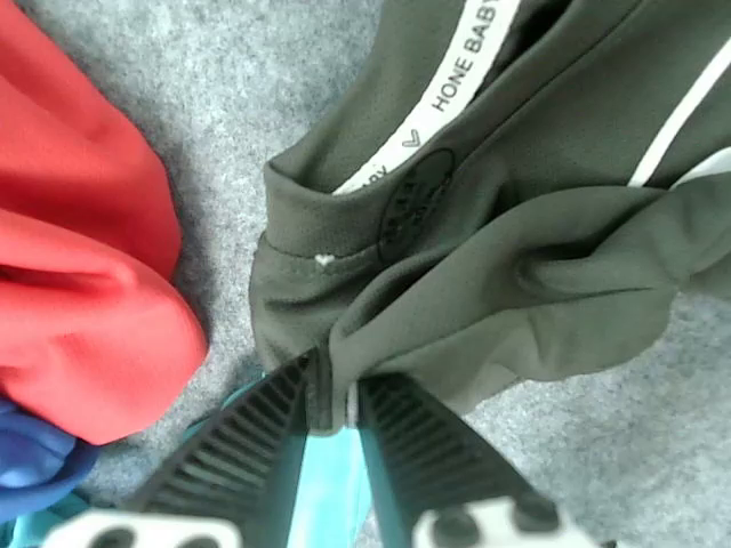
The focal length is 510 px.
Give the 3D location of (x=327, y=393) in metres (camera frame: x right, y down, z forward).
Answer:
(-0.009, 0.029, 0.127)

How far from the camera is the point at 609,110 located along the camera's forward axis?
0.142m

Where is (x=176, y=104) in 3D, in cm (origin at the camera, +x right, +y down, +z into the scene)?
(-5.5, -5.1, 15.4)

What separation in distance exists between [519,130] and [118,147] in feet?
0.360

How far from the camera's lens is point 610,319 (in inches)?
5.93

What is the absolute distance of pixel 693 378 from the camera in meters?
0.188

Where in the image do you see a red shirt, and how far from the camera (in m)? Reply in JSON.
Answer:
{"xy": [79, 262], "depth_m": 0.118}

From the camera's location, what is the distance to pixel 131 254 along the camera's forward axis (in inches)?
5.64

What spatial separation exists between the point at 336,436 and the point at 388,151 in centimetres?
9.1

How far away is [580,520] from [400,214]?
0.499ft

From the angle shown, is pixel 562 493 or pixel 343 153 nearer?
pixel 343 153

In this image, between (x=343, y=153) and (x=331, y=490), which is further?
(x=331, y=490)

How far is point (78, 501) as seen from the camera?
7.94 inches

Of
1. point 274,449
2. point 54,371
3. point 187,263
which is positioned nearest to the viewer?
point 274,449

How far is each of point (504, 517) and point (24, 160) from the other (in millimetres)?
123

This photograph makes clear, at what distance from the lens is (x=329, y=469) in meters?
0.170

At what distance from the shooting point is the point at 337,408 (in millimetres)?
129

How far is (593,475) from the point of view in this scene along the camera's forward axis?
202 millimetres
